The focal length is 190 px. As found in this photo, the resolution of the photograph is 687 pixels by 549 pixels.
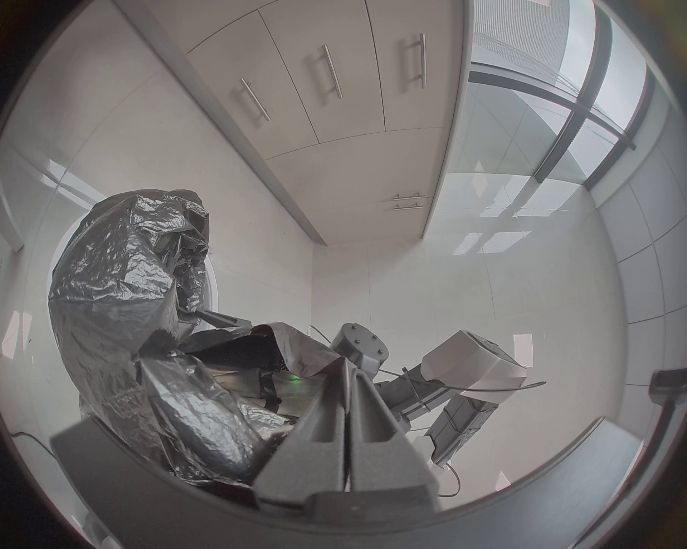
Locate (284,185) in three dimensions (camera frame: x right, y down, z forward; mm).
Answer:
(-255, -390, 735)

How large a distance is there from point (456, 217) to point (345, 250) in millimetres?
829

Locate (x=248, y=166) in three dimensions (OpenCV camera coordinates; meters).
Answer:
(-0.403, -0.464, 0.664)

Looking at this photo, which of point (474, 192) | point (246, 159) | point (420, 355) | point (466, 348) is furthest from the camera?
point (474, 192)

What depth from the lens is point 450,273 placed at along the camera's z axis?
107.1 cm

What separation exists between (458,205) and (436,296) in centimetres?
70.6

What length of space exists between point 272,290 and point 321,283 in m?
0.48

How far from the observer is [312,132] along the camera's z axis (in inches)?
19.76

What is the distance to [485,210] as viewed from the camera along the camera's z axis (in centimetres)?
111.9

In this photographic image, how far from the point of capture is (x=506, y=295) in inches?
36.73

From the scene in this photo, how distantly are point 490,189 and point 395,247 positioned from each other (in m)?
0.96

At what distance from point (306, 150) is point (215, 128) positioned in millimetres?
349

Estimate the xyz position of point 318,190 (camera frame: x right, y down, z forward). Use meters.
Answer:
(-0.113, -0.378, 0.776)

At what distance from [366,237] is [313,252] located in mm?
411

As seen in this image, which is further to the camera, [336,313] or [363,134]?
[336,313]

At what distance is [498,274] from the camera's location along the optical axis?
0.98 meters

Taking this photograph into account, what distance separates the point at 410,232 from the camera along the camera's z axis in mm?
1128

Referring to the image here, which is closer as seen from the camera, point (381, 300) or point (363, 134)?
point (363, 134)

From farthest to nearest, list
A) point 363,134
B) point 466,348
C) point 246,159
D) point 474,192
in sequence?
point 474,192
point 246,159
point 363,134
point 466,348

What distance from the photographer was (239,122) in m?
0.43

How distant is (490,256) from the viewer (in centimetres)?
102.6

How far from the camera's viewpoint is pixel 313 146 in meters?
0.56
